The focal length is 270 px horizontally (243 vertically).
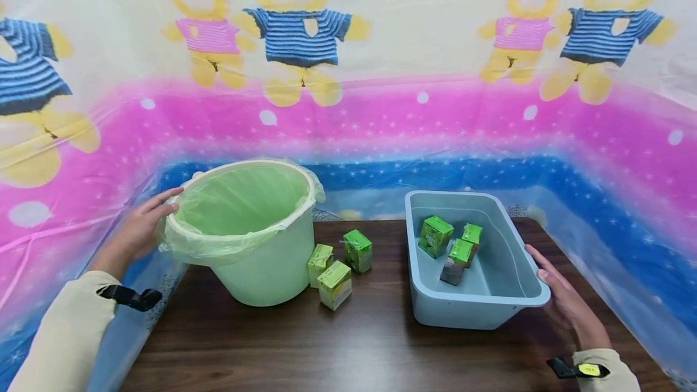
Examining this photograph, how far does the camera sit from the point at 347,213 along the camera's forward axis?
836 mm

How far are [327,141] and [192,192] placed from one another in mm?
321

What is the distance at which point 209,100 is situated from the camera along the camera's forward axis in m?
0.62

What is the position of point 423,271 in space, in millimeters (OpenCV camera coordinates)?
(183, 215, 715)

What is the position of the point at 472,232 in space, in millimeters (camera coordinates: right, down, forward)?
(287, 92, 658)

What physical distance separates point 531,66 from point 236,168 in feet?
2.28

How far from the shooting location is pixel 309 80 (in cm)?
58.1

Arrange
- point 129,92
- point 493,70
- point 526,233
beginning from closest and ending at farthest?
point 129,92
point 493,70
point 526,233

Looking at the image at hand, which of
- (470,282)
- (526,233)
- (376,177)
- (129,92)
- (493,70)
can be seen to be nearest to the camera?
(129,92)

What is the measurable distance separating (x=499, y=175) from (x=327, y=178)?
48.6 cm

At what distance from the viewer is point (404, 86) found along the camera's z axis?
0.62 meters

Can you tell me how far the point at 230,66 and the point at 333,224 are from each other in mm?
518

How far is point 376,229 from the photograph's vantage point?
0.83 meters

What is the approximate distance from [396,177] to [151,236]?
57.1 centimetres

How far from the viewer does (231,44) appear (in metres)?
0.53

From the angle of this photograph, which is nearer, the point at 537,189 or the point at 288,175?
the point at 288,175

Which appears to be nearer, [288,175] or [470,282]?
[288,175]

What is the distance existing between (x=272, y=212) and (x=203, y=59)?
0.39 m

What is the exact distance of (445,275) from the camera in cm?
64.8

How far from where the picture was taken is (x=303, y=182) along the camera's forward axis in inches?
22.61

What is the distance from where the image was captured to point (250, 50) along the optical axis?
53.8 centimetres

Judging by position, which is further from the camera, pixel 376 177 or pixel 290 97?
pixel 376 177

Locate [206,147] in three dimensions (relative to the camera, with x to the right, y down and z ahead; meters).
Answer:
(-0.370, -0.140, 0.687)
